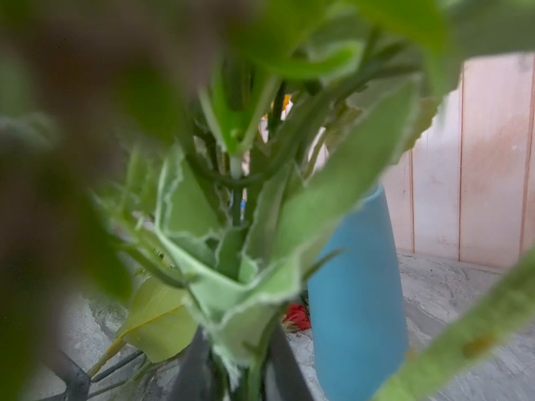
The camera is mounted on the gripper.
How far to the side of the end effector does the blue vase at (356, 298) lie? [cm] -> Right: 11 centimeters
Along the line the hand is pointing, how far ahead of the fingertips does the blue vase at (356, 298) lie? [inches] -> ~4 inches
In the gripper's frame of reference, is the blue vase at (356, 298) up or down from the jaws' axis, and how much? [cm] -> Down: 12 centimeters
